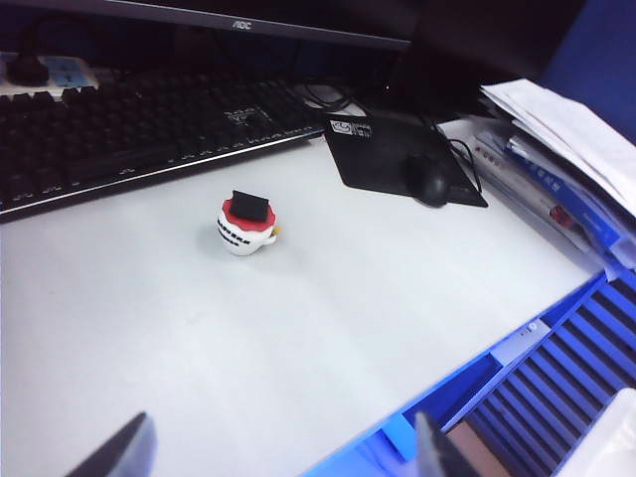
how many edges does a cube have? 12 edges
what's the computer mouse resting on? The black mouse pad
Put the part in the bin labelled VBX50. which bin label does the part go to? The part goes in the bin labelled VBX50.
Is the gap between the camera and the spot at x=245, y=224 smaller than 700 mm? (yes/no) Yes
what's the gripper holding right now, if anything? Nothing, it's empty
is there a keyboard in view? Yes, a black one
